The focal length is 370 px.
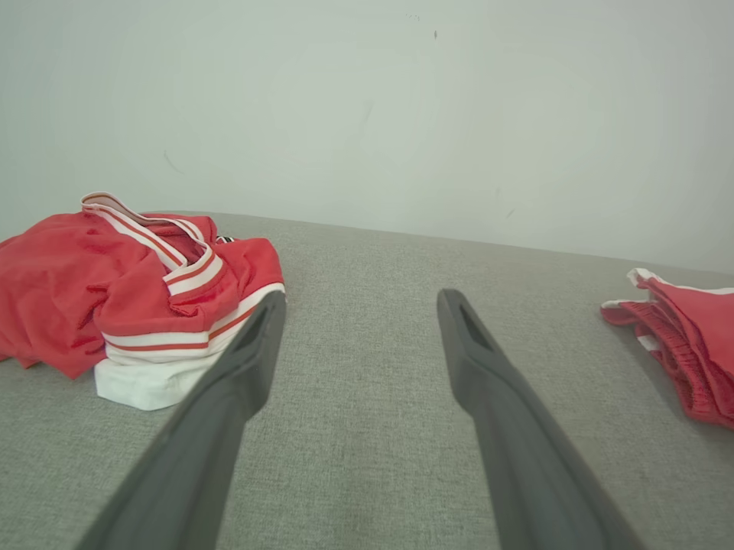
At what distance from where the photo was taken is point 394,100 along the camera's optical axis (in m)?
0.582

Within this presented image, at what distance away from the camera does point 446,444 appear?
21.4 centimetres

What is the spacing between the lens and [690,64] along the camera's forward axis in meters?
0.557

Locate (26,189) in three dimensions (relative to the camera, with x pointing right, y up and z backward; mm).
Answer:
(-610, 156, -633)

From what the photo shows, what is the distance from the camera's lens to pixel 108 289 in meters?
0.228

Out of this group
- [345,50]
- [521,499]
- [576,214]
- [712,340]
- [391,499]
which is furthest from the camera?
[576,214]

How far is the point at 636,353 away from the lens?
0.998 feet

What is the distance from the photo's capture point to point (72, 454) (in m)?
0.186

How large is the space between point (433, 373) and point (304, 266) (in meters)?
0.171

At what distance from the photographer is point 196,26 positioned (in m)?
0.535

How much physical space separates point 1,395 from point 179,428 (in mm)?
249

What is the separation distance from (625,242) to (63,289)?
814 mm

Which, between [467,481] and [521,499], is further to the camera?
[467,481]

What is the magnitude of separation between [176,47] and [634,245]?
839mm

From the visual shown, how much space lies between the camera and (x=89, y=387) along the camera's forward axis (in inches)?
8.63

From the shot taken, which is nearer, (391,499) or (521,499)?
(521,499)

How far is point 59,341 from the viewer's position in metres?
0.218

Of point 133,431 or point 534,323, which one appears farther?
point 534,323

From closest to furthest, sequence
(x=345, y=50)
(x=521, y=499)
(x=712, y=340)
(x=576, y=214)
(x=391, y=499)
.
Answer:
(x=521, y=499) < (x=391, y=499) < (x=712, y=340) < (x=345, y=50) < (x=576, y=214)

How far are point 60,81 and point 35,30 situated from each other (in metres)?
0.074

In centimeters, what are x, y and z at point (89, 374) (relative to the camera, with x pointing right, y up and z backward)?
(-17.9, -6.4, -22.7)

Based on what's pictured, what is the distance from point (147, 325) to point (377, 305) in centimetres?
17.3

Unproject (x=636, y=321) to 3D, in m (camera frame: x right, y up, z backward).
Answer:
(0.245, -0.043, -0.334)
